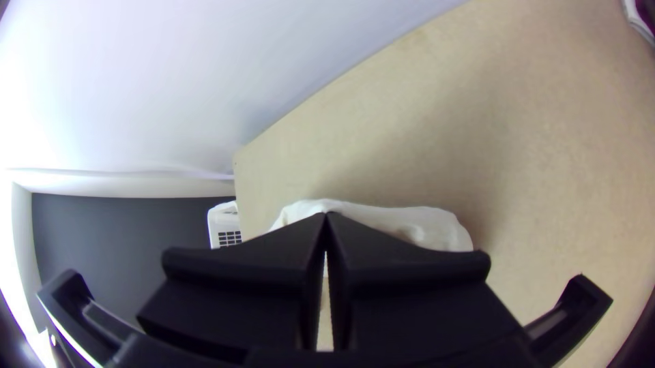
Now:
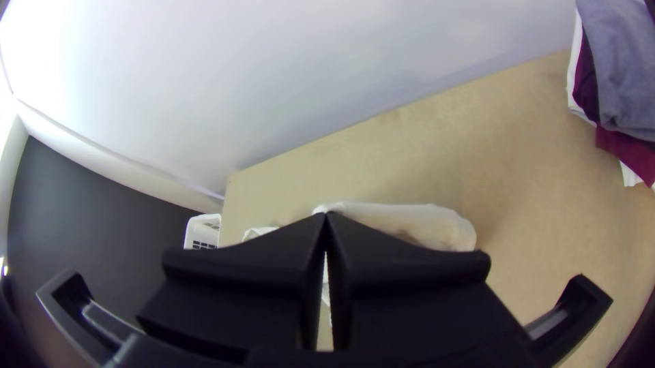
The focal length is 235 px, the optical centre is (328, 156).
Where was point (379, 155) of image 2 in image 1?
[412, 92]
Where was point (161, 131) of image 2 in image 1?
[143, 134]
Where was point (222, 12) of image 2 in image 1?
out of view
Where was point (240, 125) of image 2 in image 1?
[224, 97]
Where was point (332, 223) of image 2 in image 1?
on the gripper
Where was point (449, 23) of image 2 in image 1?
out of view
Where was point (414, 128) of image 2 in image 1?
[452, 49]
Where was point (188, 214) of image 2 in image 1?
[207, 204]
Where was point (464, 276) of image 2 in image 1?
on the gripper
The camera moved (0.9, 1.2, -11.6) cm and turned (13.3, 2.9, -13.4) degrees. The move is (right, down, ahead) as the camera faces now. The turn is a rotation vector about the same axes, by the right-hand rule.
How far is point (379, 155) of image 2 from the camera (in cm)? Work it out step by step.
In image 1: (412, 92)
Lens distortion: too large to triangulate
Estimated depth ≈ 39.6 cm
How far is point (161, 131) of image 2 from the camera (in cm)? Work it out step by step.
In image 1: (143, 134)
Lens distortion: too large to triangulate
Estimated depth ≈ 59.3 cm
